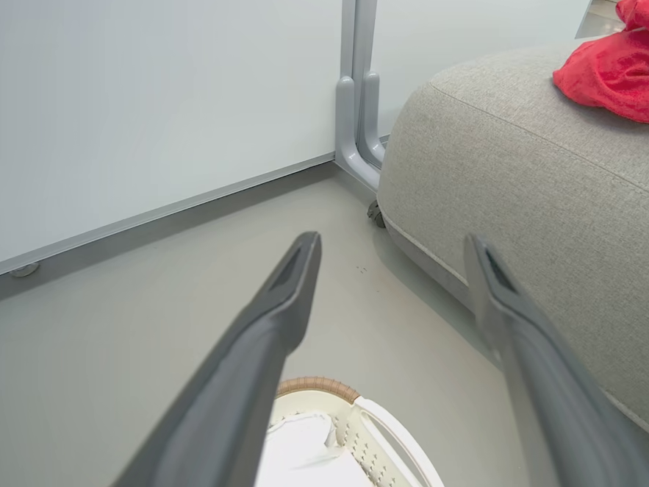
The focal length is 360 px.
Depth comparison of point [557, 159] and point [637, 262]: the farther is point [557, 159].
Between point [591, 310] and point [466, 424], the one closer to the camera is point [591, 310].
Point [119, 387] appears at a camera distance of 49.7 centimetres.
